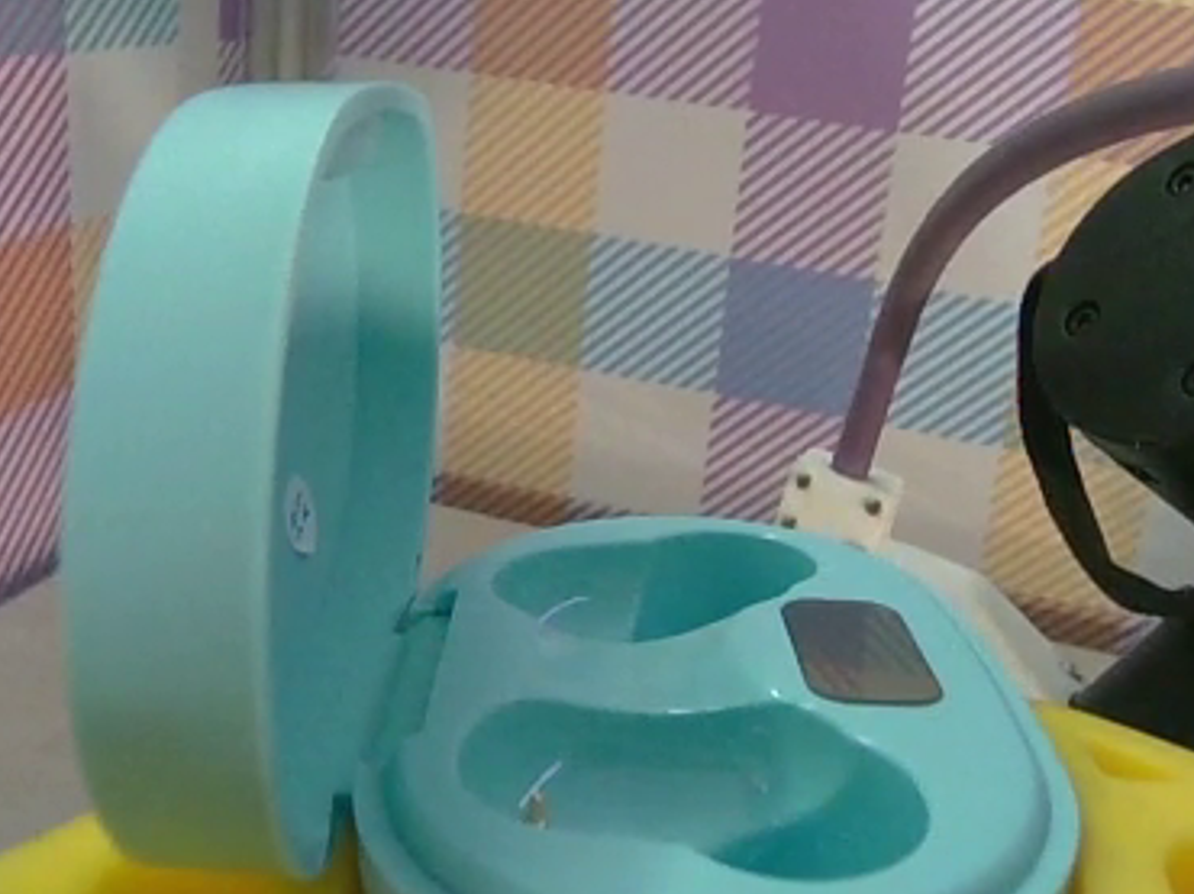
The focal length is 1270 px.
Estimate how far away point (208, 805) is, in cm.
5.4
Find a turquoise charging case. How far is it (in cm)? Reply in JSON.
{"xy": [695, 798], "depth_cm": 6.8}
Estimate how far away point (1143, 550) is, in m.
0.744
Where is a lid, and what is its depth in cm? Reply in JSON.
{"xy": [256, 382], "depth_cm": 5.0}
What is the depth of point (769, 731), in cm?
7.0
